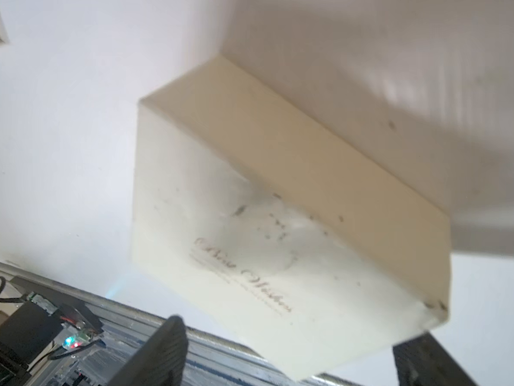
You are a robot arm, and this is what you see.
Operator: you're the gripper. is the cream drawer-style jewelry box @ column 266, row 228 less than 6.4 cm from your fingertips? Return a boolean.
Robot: True
